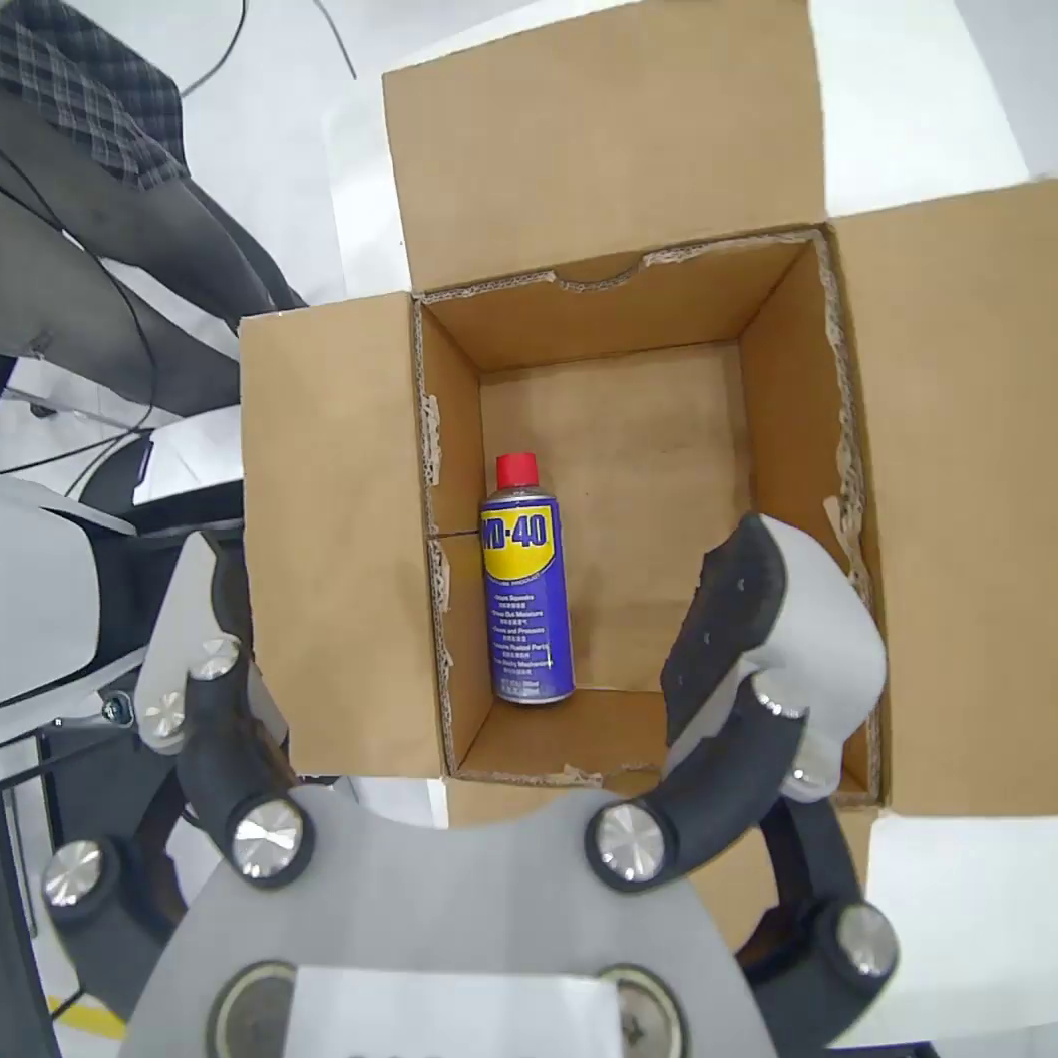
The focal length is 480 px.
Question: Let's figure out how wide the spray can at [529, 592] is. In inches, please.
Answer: Just about 2.5 inches.

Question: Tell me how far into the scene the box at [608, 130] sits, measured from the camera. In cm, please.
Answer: It's about 25.1 centimetres away.

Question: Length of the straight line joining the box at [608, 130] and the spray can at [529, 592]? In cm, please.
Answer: Straight line: 29.6 centimetres.

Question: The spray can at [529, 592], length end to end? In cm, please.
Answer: 19.5 centimetres, roughly.

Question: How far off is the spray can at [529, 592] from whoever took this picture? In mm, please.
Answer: Estimated at 363 millimetres.

